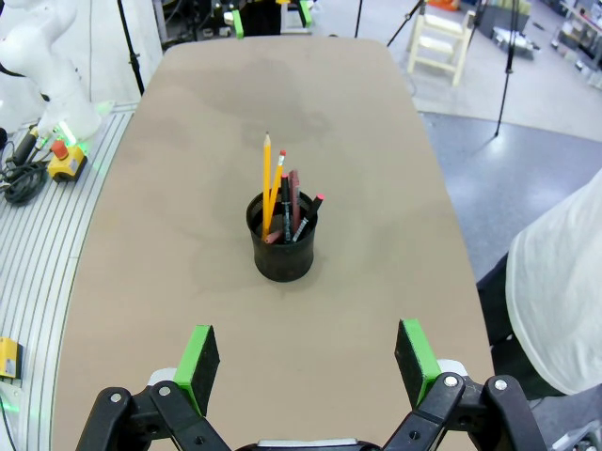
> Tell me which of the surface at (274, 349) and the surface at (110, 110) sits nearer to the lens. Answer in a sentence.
I'd say the surface at (274, 349).
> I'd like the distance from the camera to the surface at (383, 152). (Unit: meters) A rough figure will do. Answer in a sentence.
That's 0.59 meters.
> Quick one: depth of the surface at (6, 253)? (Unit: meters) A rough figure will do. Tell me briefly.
Roughly 0.60 meters from the viewpoint.
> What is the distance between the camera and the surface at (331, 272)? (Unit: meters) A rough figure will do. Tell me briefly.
About 0.46 meters from the camera.
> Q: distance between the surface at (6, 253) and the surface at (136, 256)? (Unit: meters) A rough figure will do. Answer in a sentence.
They're about 0.49 meters apart.
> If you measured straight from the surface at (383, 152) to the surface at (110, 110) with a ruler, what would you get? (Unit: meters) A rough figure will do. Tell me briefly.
Around 0.79 meters.
